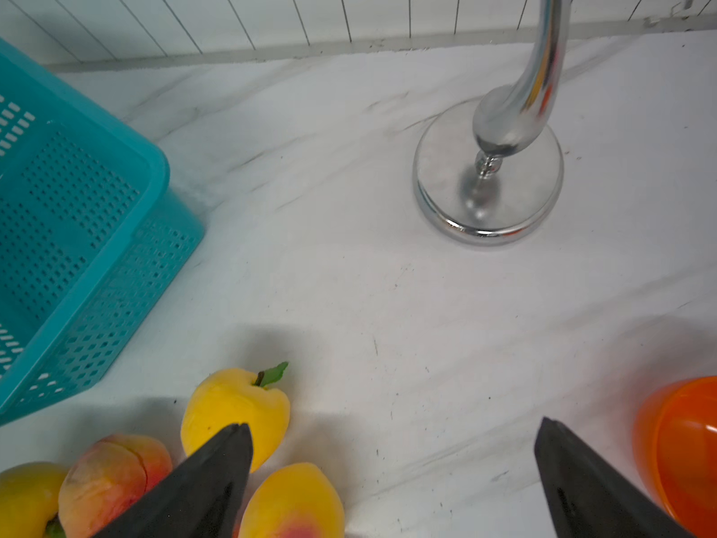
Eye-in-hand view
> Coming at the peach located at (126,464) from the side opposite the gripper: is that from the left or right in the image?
left
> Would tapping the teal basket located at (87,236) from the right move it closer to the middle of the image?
no
